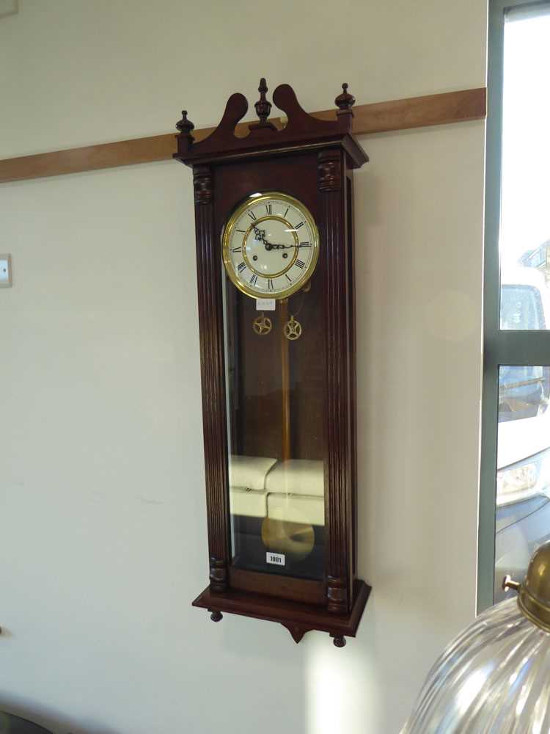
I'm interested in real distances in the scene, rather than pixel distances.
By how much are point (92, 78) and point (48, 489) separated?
1.11m

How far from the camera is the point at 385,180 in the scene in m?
1.10

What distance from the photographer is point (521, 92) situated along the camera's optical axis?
1.13 m

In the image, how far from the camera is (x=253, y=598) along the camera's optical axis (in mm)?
1105

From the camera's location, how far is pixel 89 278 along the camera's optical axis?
1365 millimetres

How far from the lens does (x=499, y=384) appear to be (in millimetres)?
1164

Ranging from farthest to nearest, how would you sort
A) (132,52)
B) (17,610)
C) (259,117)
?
(17,610)
(132,52)
(259,117)

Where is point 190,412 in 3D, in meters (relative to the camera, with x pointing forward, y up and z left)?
(1.30, -0.11, 0.21)

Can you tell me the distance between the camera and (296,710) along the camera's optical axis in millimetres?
1264

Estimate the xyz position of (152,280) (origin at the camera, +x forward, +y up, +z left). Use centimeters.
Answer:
(130, 22, 31)

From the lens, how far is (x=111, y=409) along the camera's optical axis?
1373mm

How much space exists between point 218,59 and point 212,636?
55.5 inches

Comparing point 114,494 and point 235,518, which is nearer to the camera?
point 235,518

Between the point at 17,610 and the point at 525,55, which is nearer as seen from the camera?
the point at 525,55

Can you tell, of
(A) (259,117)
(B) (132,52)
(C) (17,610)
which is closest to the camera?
(A) (259,117)

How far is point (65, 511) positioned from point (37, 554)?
0.18 meters

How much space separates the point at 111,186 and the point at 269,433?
75cm

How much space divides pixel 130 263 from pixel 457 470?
923 millimetres

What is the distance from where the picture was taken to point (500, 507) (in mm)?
1207

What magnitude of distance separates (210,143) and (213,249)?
20 centimetres

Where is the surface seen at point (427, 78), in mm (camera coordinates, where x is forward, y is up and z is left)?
(1055, 589, -311)

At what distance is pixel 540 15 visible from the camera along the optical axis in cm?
111
